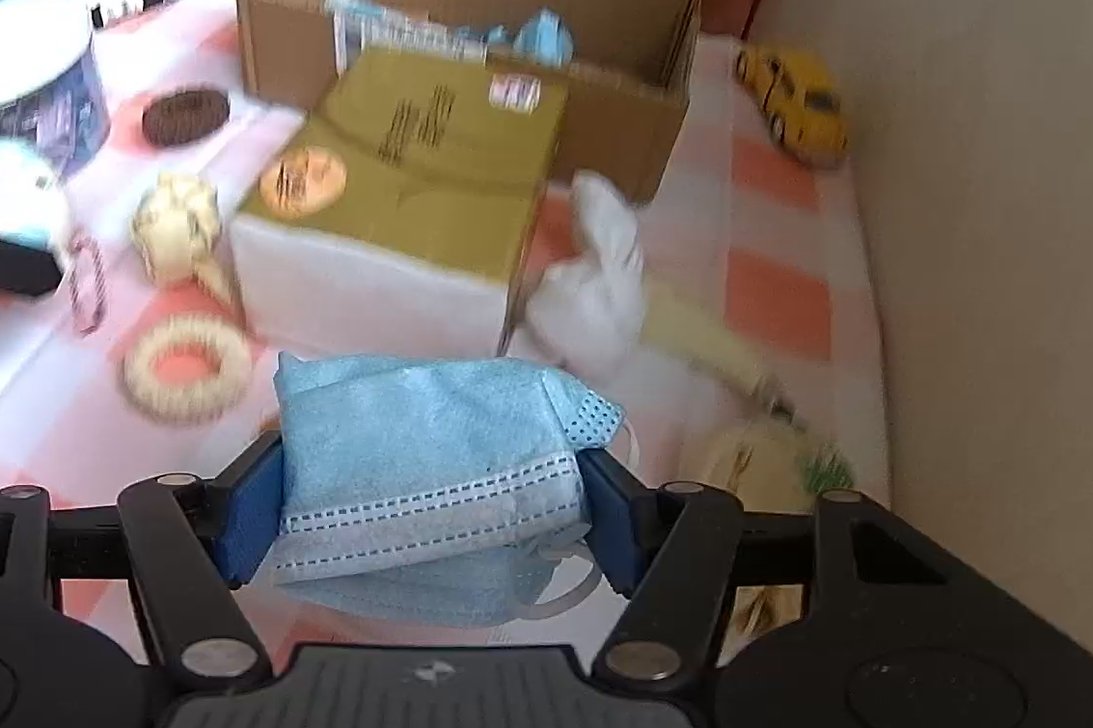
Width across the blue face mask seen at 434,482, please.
2.1 inches, roughly.
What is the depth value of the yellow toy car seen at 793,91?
Its depth is about 15.3 inches.
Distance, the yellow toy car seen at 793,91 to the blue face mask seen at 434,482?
About 14.8 inches apart.
